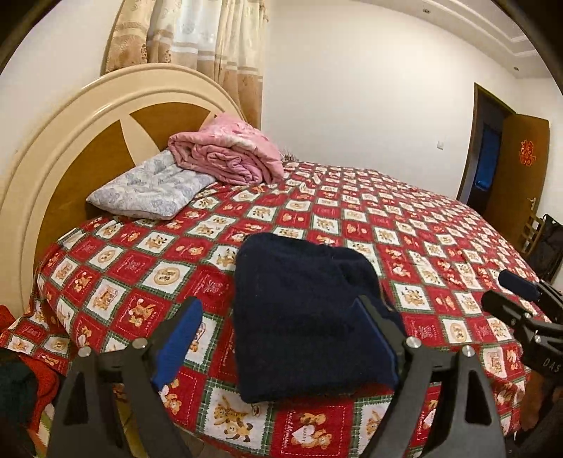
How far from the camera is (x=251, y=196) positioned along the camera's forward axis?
0.72 metres

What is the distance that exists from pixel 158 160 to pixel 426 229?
3.538 feet

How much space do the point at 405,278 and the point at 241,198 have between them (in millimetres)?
548

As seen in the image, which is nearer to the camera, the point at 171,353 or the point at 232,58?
the point at 171,353

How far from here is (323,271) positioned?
12.17 inches

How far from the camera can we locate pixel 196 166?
0.80 metres

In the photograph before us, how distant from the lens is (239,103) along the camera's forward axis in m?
1.37

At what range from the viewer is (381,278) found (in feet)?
1.34

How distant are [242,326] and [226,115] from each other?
3.997ft

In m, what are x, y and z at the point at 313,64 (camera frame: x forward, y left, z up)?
(1.567, -0.376, 1.719)

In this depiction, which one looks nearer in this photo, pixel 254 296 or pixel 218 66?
pixel 254 296

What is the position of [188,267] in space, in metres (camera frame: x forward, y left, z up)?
(0.378, 0.162, -0.050)

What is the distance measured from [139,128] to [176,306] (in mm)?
707

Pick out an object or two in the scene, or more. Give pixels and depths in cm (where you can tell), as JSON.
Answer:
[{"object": "red bedsheet", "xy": [405, 225], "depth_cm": 65.2}, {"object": "brown door", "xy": [517, 176]}, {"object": "folded pink quilt", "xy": [228, 151], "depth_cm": 78.7}, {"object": "folded navy sweater", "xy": [303, 317], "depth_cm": 23.7}, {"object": "pale blue-grey pillow", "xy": [151, 190], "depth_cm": 56.5}]

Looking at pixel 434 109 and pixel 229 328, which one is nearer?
pixel 229 328

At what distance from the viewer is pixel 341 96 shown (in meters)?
1.69

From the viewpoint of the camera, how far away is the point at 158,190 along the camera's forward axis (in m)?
0.58

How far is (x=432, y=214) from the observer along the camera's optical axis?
0.83 metres
